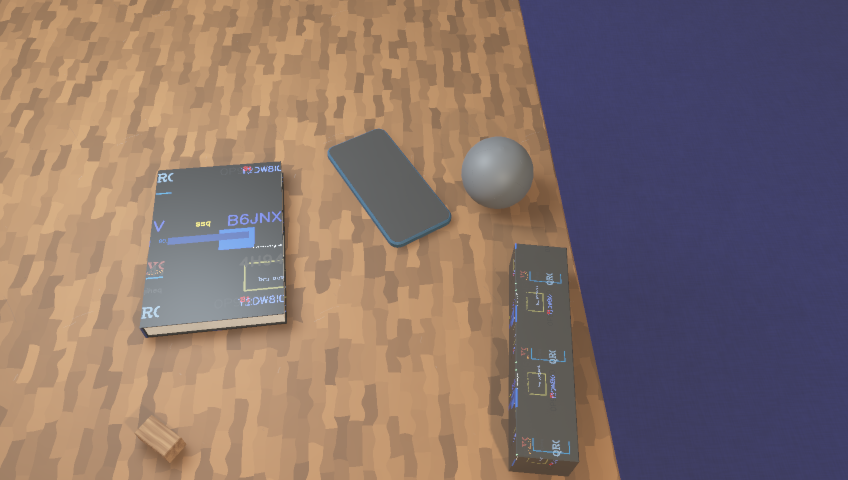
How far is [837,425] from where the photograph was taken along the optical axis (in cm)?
131.3

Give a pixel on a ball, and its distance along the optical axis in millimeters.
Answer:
[497, 172], 615 millimeters

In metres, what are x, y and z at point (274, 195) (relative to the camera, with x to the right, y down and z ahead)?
(-0.144, -0.043, 0.644)

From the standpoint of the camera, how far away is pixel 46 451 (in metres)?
0.514

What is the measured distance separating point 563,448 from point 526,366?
6.8 cm

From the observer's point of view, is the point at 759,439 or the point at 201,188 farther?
the point at 759,439

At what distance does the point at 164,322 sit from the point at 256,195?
0.150 metres

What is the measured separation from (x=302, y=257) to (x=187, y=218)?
0.113 m

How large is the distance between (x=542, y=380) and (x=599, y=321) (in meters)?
0.948

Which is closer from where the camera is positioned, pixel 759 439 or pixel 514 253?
pixel 514 253

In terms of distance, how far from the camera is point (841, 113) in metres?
1.831

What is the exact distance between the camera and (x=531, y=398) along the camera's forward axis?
1.686 feet

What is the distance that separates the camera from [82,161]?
682mm

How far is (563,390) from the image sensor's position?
51.9 centimetres

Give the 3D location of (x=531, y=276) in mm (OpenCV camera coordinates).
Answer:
(93, 32, 578)

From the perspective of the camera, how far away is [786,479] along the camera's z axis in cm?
124.8

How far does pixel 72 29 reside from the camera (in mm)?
800

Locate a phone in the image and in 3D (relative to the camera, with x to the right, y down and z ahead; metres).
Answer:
(389, 187), at (-0.035, -0.053, 0.668)

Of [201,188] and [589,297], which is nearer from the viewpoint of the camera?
[201,188]
